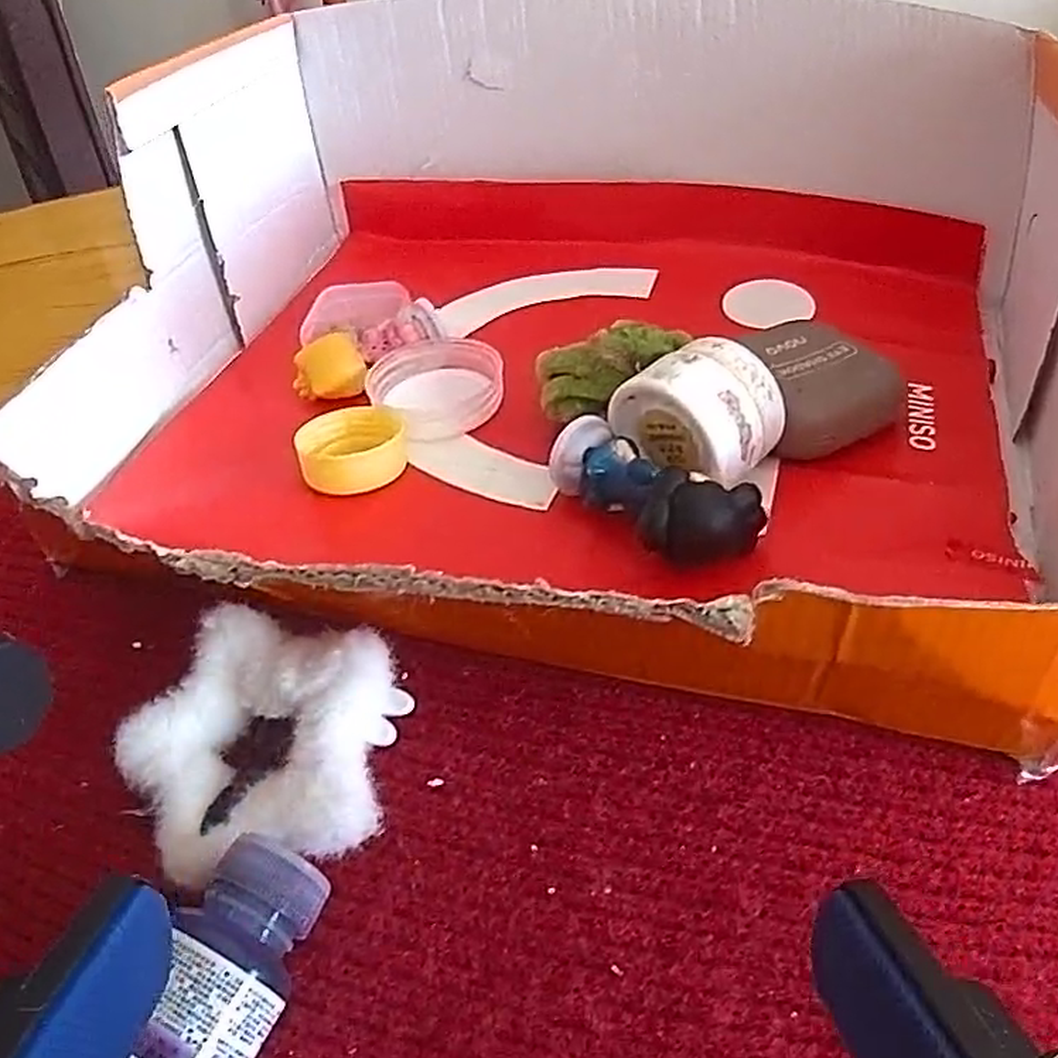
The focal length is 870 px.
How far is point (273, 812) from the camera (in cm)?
16.6
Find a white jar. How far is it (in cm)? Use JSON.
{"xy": [707, 406], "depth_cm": 18.9}
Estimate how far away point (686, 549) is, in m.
0.188
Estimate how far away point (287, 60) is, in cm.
27.9
